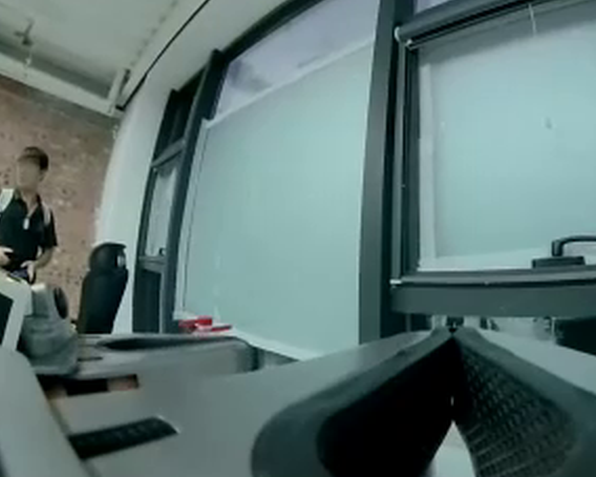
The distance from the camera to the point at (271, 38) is 1.85 metres.
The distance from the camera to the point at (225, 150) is 1.95 metres.
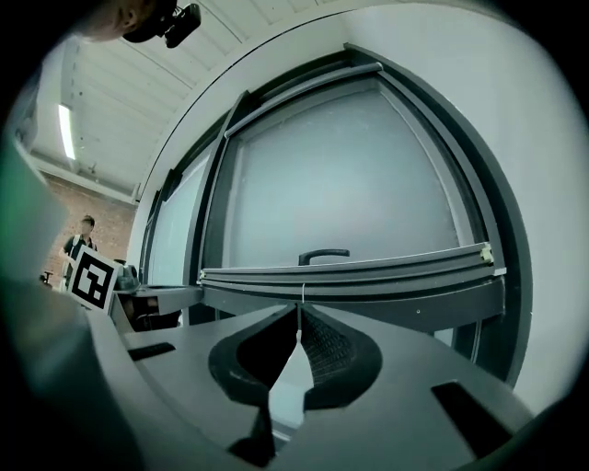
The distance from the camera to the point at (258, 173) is 0.56 metres.
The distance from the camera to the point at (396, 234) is 0.28 metres.
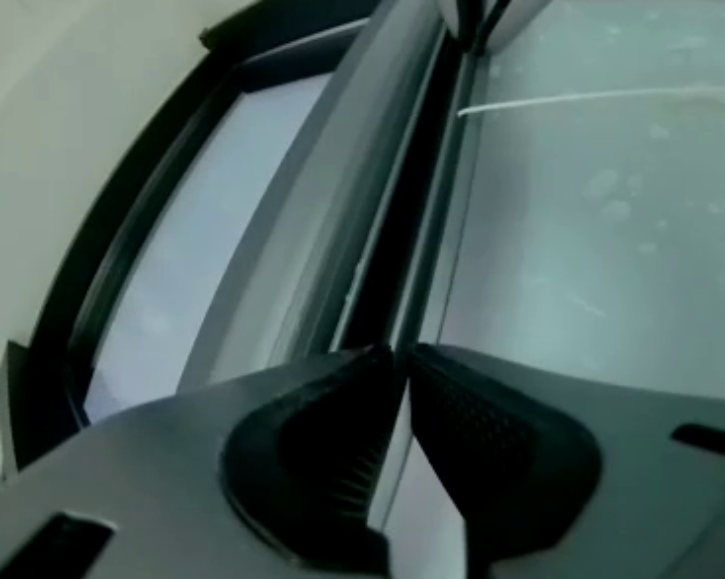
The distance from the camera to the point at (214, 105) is 0.62 metres.
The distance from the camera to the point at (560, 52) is 0.20 metres.
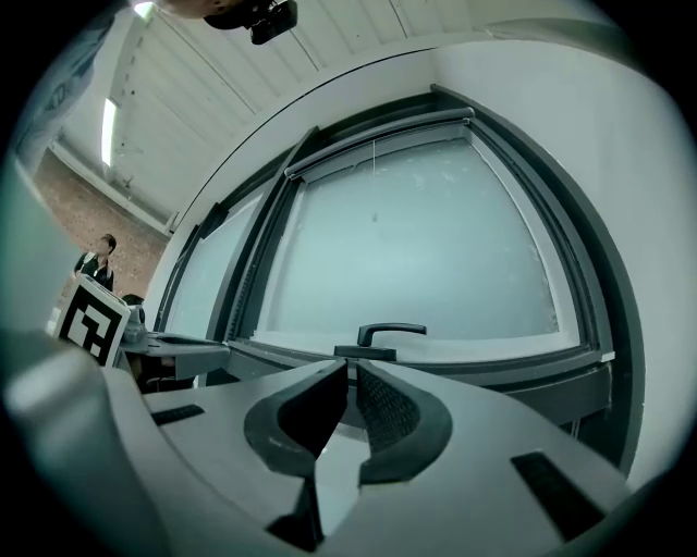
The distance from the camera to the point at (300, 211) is 0.66 metres.
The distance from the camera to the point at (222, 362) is 0.37 metres.
